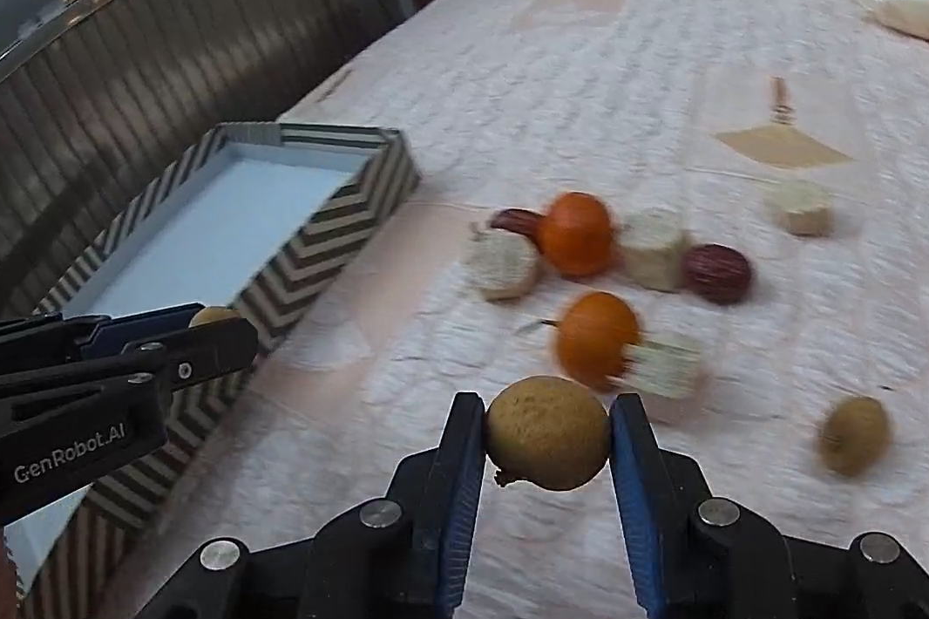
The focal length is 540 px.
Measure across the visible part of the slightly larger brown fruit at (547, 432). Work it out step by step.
Physical size: about 2.5 cm
Endpoints: (547, 377), (547, 489)
Size in the image = 489 - 377 = 112 px
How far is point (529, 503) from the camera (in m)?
0.162
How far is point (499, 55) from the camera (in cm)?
42.0
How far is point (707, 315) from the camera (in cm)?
20.0
